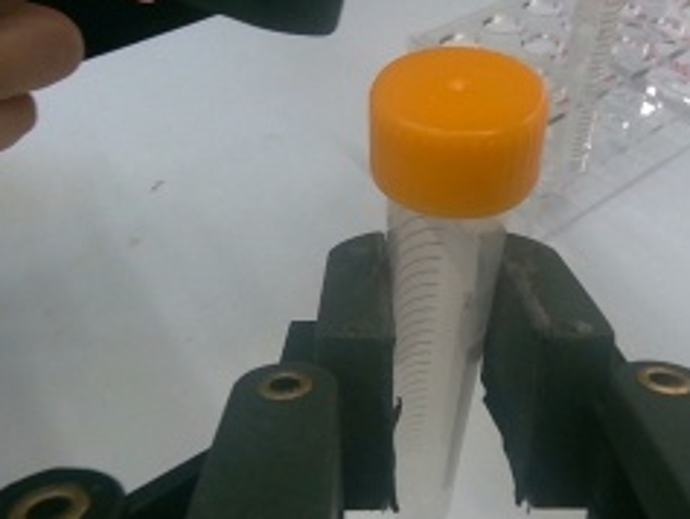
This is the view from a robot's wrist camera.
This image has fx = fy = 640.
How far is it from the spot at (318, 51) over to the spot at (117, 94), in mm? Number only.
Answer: 126
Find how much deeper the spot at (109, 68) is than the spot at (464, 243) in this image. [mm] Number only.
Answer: 347
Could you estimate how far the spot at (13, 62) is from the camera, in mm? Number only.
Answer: 178
